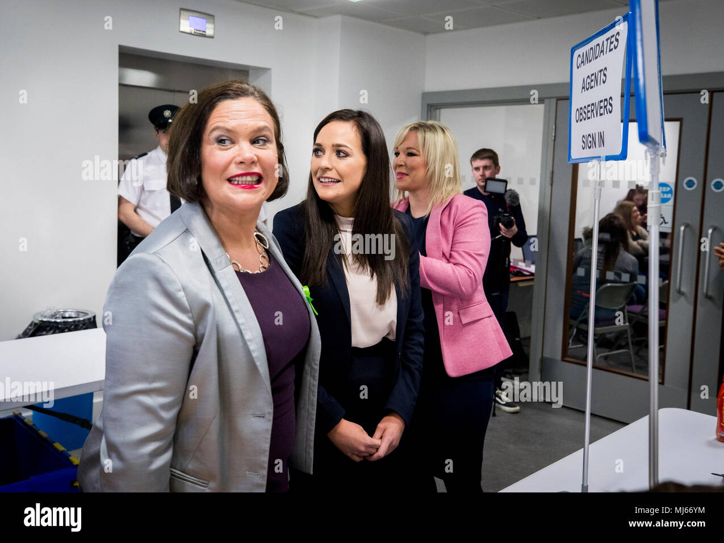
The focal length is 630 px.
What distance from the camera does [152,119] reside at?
13.8 feet

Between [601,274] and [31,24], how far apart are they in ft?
12.5

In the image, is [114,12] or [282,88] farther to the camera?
[282,88]

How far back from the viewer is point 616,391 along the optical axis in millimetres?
4259

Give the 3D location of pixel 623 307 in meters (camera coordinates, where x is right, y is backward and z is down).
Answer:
(1.78, -4.31, 0.25)

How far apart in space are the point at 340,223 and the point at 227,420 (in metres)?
0.75

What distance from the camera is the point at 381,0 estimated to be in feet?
13.8

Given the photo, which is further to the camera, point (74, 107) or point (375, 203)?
point (74, 107)

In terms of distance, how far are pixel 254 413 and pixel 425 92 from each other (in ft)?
14.8

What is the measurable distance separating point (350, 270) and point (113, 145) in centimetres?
265

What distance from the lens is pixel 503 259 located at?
14.0 ft

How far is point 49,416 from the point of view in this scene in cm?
311

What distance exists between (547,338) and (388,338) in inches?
122

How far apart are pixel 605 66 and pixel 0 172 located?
10.3 ft

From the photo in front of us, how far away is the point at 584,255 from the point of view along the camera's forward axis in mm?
4423

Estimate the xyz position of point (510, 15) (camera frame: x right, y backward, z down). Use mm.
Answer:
(1042, -4437, -1796)

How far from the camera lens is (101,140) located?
378cm

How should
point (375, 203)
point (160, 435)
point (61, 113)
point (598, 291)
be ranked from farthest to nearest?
point (598, 291) > point (61, 113) > point (375, 203) > point (160, 435)

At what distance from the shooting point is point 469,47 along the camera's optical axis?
16.4 feet

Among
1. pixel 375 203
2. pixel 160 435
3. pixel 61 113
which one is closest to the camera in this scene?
pixel 160 435

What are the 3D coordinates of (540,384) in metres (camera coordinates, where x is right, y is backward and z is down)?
(1.32, -4.67, 0.84)

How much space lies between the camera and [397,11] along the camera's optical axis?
14.7 ft
